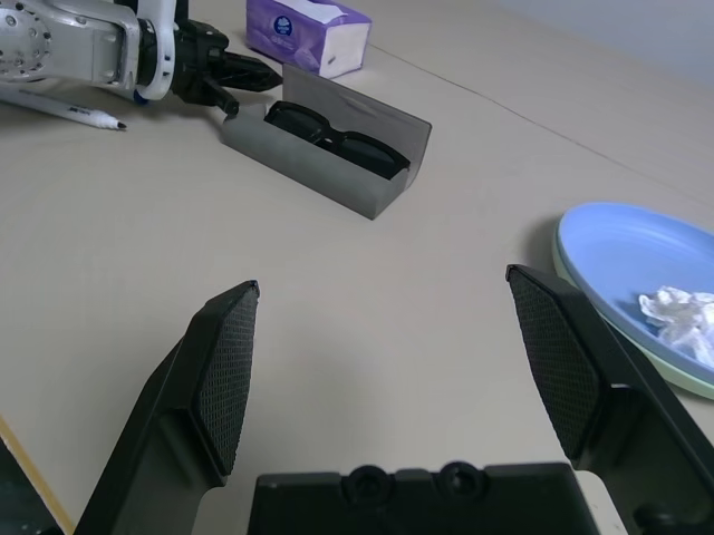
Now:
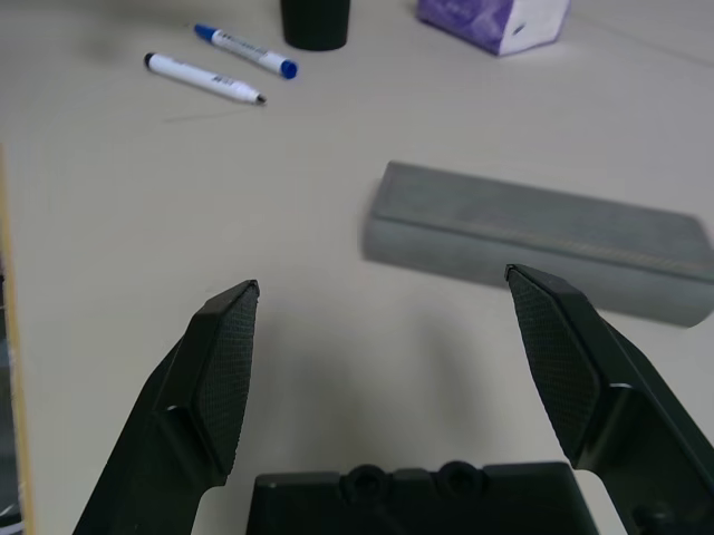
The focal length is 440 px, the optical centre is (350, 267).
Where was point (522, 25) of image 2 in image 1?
[333, 57]
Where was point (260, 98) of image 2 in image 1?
[120, 125]
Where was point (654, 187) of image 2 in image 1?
[433, 183]
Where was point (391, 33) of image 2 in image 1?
hidden
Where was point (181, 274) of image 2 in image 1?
[96, 283]
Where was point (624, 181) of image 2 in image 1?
[414, 179]
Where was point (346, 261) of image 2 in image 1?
[228, 257]
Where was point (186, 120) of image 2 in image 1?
[53, 150]
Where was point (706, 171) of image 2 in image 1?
[463, 168]
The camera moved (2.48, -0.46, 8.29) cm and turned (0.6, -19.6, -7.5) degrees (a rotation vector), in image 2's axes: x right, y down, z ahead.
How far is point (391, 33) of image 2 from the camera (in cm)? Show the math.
Same point in image 1: hidden, so can't triangulate
Depth ~ 44.8 cm
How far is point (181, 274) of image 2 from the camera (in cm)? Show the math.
Same point in image 1: (96, 283)
Lens distortion: small
Corrected for the turn = (96, 283) rotated by (-0.6, 19.6, 7.5) degrees = (269, 265)
Disparity in x = 269 - 181 = 88 px
Pixels from centre = 269 - 350 = -81 px
Depth = (focal length * move right - pixels from centre * move ahead) / disparity = (440 * 2.48 - (-81) * 8.29) / 88 = (1091.2 - (-671.49)) / 88 = 1762.69 / 88 = 20.0 cm
